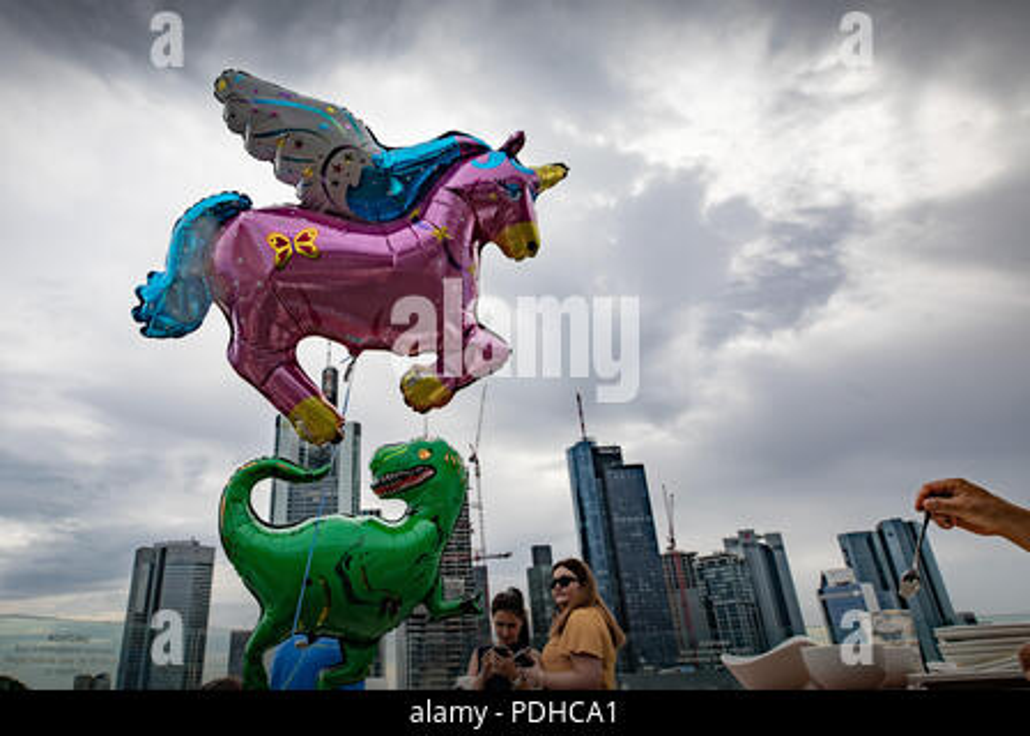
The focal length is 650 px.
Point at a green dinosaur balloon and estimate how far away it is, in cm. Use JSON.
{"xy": [346, 557], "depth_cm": 144.2}
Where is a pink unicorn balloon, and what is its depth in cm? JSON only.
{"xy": [350, 281], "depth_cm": 162.6}
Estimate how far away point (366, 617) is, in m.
1.440
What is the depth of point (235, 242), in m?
1.633
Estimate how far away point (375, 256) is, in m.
1.644
